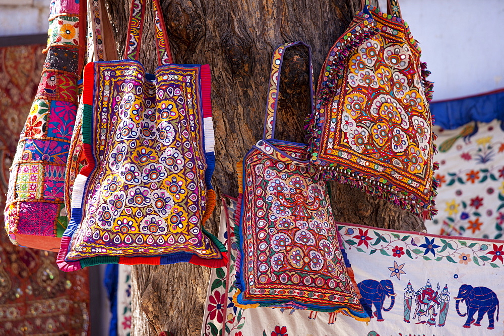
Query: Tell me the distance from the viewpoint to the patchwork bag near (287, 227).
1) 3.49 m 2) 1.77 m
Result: 2) 1.77 m
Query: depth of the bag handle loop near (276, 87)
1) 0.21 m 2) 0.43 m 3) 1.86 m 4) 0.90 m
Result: 3) 1.86 m
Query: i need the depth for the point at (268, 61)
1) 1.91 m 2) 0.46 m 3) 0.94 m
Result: 1) 1.91 m
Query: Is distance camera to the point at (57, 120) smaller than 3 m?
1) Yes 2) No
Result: 1) Yes
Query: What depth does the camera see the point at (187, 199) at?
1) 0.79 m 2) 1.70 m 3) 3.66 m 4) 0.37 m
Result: 2) 1.70 m
